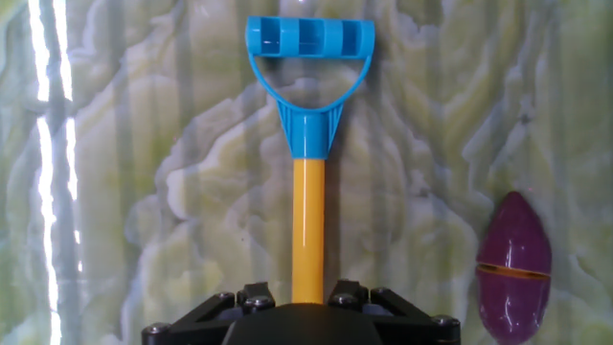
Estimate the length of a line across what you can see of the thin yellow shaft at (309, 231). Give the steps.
True size ≈ 1.9 cm
Edges: (292, 231), (324, 231)
Size in the image = 324 − 292 = 32 px
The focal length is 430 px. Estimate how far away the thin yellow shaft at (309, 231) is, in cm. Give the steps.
Distance from the camera = focal length × true size / size in the image = 430 × 1.9 / 32 = 25.5 cm
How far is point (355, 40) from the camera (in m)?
0.26
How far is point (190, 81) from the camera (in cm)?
27.5
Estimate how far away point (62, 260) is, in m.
0.28
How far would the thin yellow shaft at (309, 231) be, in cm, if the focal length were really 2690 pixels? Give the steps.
Distance from the camera = focal length × true size / size in the image = 2690 × 1.9 / 32 = 159.7 cm
